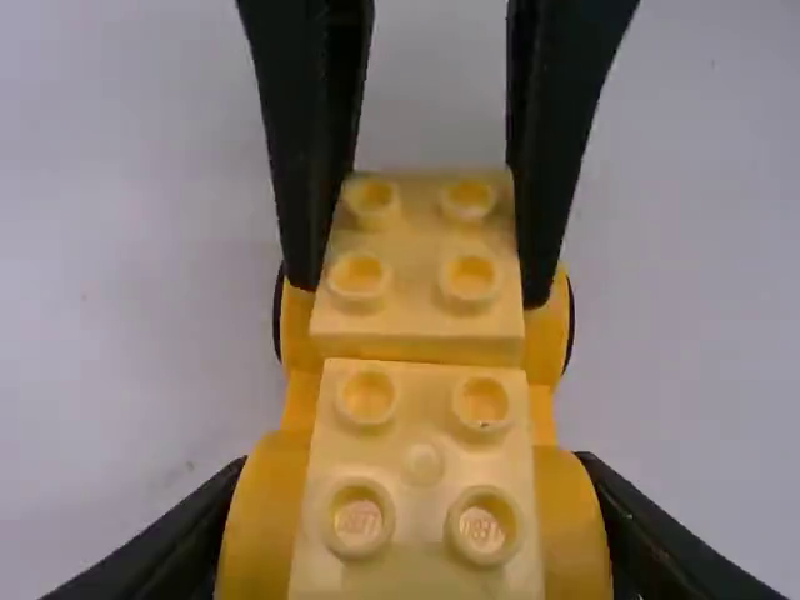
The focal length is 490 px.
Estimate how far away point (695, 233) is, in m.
0.150
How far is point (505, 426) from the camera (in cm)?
6.8
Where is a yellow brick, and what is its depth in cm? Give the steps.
Position in the image: (420, 506)
Endpoints: (306, 479), (533, 479)
Span in the image = 533 - 306 = 227 px
Real span ≈ 3.1 cm
Depth = focal length · real span / span in the image = 490 · 3.1 / 227 = 6.7 cm
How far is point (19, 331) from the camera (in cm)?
11.8
